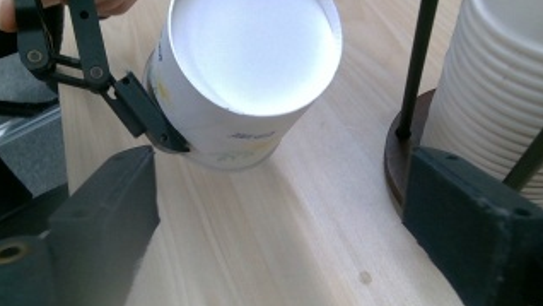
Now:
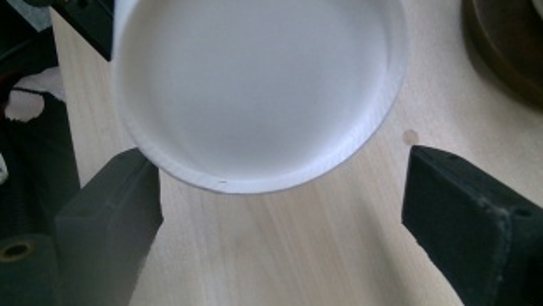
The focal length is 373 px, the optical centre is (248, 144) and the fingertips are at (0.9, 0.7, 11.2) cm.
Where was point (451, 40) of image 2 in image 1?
[382, 200]
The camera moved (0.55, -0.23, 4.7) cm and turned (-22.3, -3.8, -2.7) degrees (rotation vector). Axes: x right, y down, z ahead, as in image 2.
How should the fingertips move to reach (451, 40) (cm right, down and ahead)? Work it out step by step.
Match in image 1: (382, 200)
Lens distortion: small
With the camera's turn undone = (382, 200) rotated by (22.3, 3.8, 2.7) degrees = (414, 59)
Shift in x = 414 - 451 = -37 px
Pixels from centre = 414 - 248 = 166 px
Depth = (focal length × move right - pixels from centre × move ahead) / shift = (373 × 0.55 - 166 × 4.7) / (-37) = (205.15 - 780.2) / (-37) = -575.05 / (-37) = 15.5 cm
Right of the camera = (x - centre x) × depth / focal length = (451 - 248) × 15.5 / 373 = 8.4 cm
Down from the camera = (y - centre y) × depth / focal length = (40 - 144) × 15.5 / 373 = -4.3 cm
From the fingertips = (right, down, depth) - fingertips = (8.4, -4.3, 15.5) - (0.9, 0.7, 11.2) = (7.5, -5.0, 4.3) cm
Between the fingers? no
